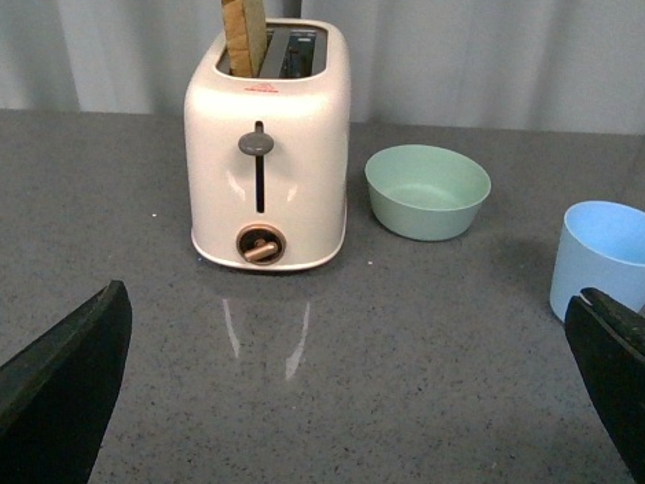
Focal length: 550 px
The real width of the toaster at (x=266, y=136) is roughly 12.1 cm.
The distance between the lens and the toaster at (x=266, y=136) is 37.7 cm.
